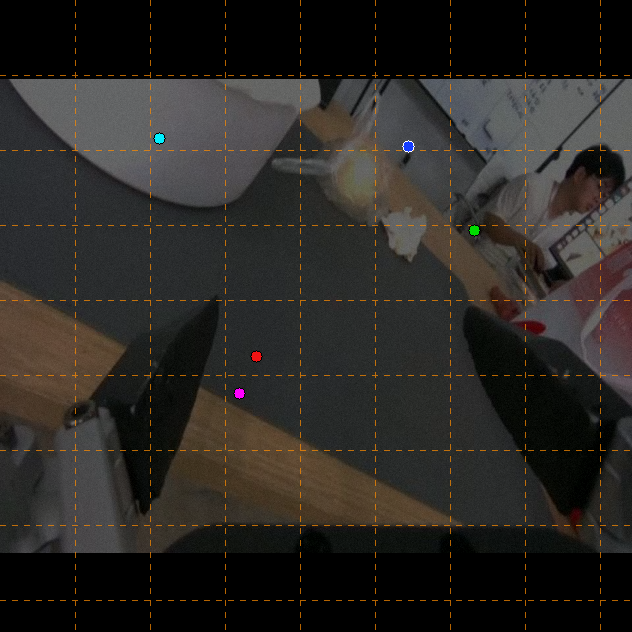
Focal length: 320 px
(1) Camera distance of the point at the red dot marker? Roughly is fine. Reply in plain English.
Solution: The image puts the point at the red dot marker at a depth of 0.21 m.
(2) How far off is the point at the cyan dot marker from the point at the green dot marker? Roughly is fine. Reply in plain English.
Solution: The actual distance between the point at the green dot marker and the point at the cyan dot marker is close to 2.19 m.
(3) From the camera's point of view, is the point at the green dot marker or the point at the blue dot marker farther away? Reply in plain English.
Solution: Between the point at the blue dot marker and the point at the green dot marker, the more distant from the lens is the point at the blue dot marker.
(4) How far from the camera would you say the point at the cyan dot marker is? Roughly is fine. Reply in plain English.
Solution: The point at the cyan dot marker appears at a camera distance of 0.18 m.
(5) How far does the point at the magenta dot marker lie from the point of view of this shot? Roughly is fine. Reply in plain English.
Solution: In camera coordinates, the point at the magenta dot marker has a depth of 0.19 m.
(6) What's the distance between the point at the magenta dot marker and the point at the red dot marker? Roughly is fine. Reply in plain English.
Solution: As the crow flies, the point at the magenta dot marker to the point at the red dot marker is 0.03 m.
